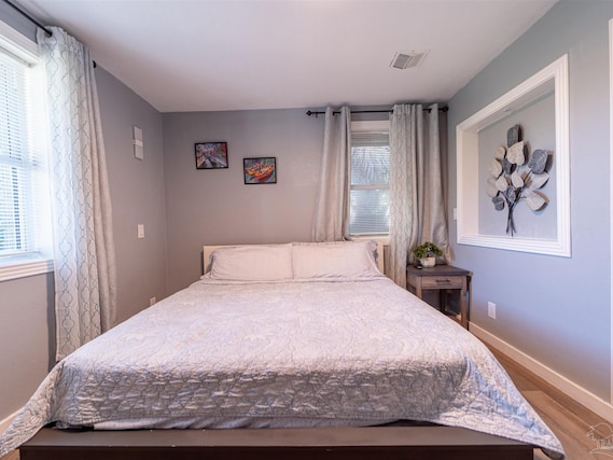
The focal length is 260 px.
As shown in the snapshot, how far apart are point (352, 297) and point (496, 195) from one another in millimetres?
1627

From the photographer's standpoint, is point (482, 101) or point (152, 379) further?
point (482, 101)

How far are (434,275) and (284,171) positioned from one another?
71.9 inches

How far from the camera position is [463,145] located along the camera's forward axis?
8.45 ft

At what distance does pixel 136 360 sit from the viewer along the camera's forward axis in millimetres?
983

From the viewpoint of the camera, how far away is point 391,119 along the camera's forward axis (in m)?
2.73

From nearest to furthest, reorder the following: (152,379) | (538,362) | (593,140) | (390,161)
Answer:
(152,379)
(593,140)
(538,362)
(390,161)

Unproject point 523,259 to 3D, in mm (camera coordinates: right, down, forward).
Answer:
(1552, 207, 1883)

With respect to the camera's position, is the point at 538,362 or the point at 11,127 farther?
the point at 538,362

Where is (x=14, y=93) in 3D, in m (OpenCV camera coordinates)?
(-1.70, -0.80, 1.48)

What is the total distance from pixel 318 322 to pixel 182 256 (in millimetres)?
2136

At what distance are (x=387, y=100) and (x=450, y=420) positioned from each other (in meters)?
2.69

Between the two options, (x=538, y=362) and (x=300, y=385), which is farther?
(x=538, y=362)

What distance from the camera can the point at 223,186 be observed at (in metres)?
2.83

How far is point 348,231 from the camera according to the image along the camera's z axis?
2800mm

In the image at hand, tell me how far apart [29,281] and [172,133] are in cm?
193

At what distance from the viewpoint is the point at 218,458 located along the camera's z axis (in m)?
0.92

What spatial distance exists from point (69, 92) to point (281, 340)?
1.97 meters

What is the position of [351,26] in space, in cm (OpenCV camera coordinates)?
(29, -129, 165)

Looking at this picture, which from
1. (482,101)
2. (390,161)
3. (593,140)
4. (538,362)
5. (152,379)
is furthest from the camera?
(390,161)

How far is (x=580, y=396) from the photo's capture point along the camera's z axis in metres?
1.50

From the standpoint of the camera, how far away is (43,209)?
62.7 inches

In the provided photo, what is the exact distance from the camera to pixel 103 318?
5.89 feet
